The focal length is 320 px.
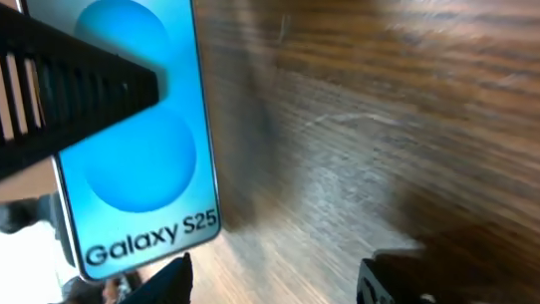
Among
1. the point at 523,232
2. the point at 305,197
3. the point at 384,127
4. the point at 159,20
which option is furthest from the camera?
the point at 159,20

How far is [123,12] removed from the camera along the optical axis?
5.27 inches

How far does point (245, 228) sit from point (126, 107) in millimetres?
77

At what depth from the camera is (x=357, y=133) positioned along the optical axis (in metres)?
0.089

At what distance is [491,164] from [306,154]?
0.183 feet

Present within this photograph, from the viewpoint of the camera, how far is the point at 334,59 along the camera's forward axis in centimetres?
9.1

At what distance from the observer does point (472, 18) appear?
6.1 cm

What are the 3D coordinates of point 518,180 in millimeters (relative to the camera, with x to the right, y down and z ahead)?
(47, 5, 59)

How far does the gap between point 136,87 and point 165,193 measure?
4.8cm

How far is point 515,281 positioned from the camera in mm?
63

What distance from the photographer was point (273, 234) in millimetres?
136

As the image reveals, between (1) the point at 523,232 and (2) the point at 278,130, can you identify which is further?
(2) the point at 278,130

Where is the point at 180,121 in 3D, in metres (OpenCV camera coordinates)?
(-0.041, -0.014, 0.149)

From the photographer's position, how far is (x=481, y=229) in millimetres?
66

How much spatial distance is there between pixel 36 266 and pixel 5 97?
309.1cm

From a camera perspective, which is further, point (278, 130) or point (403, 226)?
point (278, 130)

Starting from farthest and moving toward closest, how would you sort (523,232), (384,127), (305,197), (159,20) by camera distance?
(159,20)
(305,197)
(384,127)
(523,232)

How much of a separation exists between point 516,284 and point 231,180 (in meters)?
0.119

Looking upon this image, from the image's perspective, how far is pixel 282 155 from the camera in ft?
0.395

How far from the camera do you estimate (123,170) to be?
13.6 cm

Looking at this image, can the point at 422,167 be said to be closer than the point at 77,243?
Yes

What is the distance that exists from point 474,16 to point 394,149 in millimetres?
33

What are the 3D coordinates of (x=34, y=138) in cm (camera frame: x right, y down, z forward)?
(-7.7, -0.5, 10.6)
